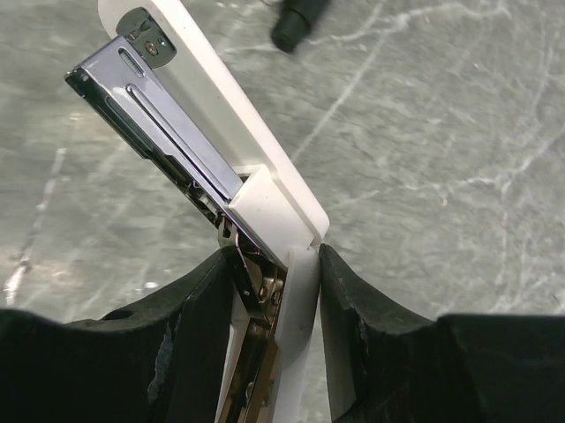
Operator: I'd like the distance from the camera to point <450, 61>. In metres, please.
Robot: Around 0.36 m.
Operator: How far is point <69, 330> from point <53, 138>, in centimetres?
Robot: Around 25 cm.
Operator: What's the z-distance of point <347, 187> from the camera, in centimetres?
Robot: Around 32 cm.
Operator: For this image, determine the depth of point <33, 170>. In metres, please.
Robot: Around 0.24 m.
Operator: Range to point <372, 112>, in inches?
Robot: Around 13 in.
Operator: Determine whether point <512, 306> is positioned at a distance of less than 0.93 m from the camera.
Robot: Yes.
